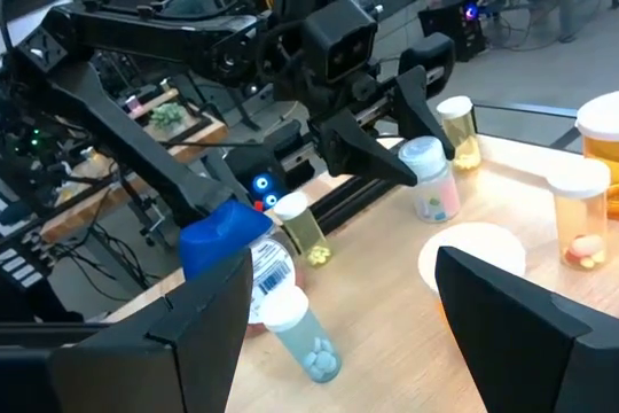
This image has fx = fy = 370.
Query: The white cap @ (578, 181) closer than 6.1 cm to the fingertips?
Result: No
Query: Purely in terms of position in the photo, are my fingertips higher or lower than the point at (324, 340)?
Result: Higher
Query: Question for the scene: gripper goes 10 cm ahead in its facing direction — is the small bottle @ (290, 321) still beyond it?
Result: No
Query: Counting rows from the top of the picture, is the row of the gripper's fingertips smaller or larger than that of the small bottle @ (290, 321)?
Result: Smaller
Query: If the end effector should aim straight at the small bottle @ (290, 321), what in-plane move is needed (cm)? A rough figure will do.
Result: 2 cm to the left; 7 cm down
